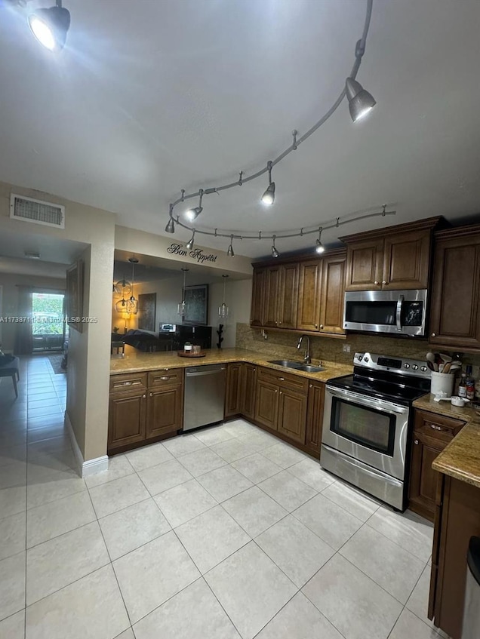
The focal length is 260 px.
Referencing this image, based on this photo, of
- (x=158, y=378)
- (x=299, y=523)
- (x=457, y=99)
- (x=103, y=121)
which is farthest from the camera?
(x=158, y=378)

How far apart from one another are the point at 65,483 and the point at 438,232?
393 centimetres

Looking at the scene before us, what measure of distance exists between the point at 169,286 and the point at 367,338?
17.0 feet

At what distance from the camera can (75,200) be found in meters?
2.24

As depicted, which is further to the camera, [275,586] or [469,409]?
[469,409]

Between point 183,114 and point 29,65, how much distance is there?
59 centimetres

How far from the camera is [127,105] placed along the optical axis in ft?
3.89

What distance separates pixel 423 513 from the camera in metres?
2.09

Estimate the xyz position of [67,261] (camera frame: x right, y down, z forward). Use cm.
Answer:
(-211, -71, 322)

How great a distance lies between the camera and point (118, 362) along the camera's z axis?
3.01 m

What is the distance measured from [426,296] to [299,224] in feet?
4.37

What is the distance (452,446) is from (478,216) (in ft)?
6.46

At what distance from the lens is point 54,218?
219 centimetres

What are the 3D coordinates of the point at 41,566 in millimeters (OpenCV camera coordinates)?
(-1185, 1479, 1567)

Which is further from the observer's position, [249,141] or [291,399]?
[291,399]

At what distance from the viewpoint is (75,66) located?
1014 mm

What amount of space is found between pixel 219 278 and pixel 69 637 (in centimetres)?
413

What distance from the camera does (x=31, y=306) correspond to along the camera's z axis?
598 cm

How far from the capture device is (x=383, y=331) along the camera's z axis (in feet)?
8.32

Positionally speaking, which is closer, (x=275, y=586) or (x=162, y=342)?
(x=275, y=586)

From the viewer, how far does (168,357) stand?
11.4 feet

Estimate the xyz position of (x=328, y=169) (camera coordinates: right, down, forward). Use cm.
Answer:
(55, -93, 163)

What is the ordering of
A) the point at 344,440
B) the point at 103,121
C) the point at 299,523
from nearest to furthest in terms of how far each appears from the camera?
the point at 103,121, the point at 299,523, the point at 344,440
